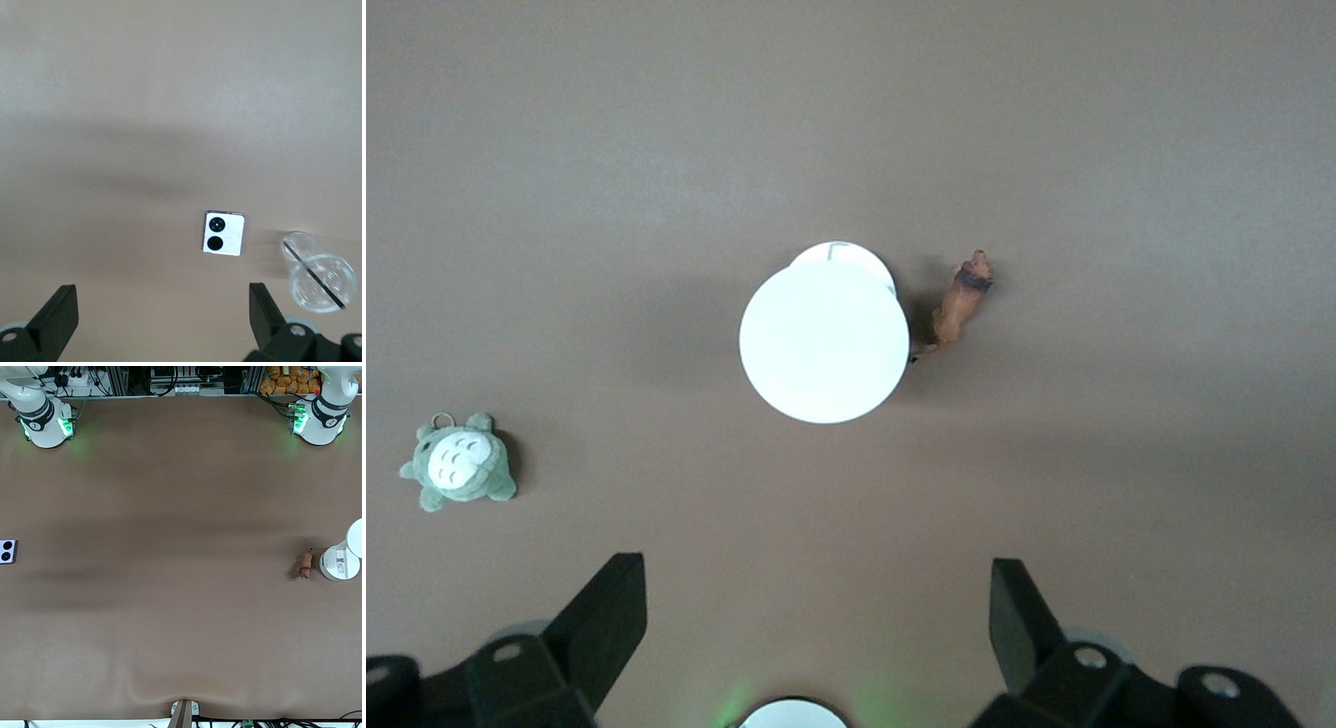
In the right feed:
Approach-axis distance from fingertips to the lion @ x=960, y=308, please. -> Only counting the approach direction, the lion @ x=960, y=308 is forward of the fingertip plane by 16 inches.
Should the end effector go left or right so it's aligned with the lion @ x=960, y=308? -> Measured against the claw, the lion @ x=960, y=308 lies right.
